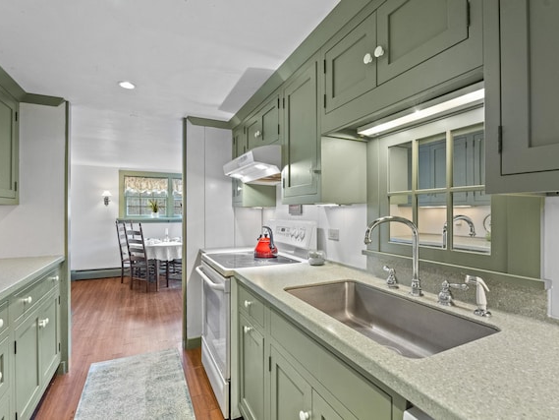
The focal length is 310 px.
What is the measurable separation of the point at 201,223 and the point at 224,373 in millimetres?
1471

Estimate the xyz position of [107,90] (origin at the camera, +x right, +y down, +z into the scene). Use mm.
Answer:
(-1279, -893, 2317)

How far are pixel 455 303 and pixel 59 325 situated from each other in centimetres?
275

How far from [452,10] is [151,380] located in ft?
9.17

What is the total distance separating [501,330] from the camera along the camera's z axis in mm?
925

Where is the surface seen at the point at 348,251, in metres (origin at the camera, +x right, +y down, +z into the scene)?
(0.43, 0.26, 1.90)

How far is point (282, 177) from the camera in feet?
6.82

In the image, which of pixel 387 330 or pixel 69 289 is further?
pixel 69 289

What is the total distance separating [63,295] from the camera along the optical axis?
2.55 metres

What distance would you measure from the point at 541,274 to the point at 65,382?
3020mm

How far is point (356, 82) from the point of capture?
1357 mm

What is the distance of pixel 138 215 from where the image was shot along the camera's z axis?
21.7ft

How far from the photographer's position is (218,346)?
2099mm

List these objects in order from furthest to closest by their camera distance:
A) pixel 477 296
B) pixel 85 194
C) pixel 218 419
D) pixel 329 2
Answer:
1. pixel 85 194
2. pixel 218 419
3. pixel 329 2
4. pixel 477 296

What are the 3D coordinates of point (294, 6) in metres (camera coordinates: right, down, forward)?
(0.07, -0.92, 1.39)

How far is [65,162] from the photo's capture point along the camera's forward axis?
2.55 m

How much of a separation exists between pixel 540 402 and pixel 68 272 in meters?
2.99

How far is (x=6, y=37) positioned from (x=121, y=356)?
2446mm

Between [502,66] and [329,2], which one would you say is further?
[329,2]

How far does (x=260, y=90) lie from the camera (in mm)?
2285

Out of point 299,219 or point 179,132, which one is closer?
point 299,219

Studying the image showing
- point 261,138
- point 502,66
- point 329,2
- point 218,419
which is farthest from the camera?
point 261,138

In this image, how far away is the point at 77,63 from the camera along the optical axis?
191cm
